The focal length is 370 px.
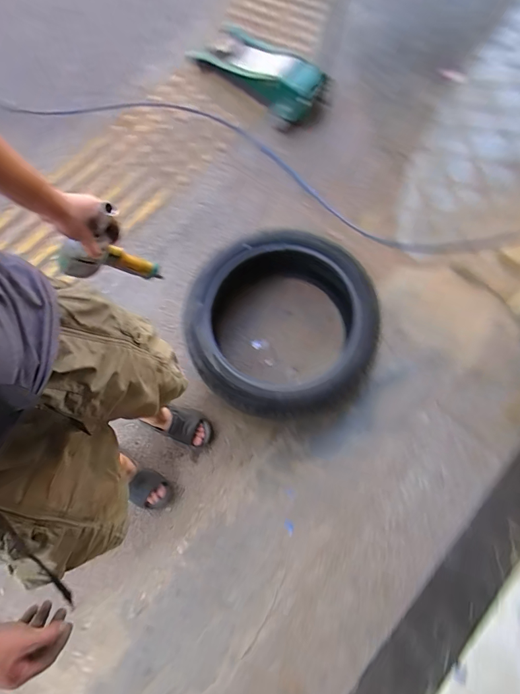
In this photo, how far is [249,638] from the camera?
3.205ft

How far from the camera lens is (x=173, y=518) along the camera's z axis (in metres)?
1.102

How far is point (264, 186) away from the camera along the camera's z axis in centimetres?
128.1

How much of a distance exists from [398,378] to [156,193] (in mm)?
1026

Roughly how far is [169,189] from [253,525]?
3.731ft

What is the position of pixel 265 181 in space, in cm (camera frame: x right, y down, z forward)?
(2.0, -56.7, 127.6)

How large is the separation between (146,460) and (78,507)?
1.882ft

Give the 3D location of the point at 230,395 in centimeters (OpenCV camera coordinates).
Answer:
(-8.1, 13.5, 101.4)

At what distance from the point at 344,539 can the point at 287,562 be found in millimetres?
174

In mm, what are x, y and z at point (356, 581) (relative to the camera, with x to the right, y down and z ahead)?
(263, 641, 996)

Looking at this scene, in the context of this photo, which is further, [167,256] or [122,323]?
[167,256]

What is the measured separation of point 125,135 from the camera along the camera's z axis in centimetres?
126.7

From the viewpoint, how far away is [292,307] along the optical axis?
47.85 inches

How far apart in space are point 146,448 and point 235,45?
132.5 centimetres

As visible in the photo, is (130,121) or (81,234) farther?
(130,121)

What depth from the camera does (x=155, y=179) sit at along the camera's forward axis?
129.6 cm

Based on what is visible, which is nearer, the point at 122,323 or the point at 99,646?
the point at 122,323

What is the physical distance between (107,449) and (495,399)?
43.63 inches

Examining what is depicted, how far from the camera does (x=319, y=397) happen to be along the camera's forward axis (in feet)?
3.256

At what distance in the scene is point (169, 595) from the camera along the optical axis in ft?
3.400

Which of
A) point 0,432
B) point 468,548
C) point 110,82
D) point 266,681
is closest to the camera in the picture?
point 0,432

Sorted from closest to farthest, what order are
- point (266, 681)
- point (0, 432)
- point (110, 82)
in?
point (0, 432)
point (266, 681)
point (110, 82)

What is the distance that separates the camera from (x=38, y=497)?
1.690 ft
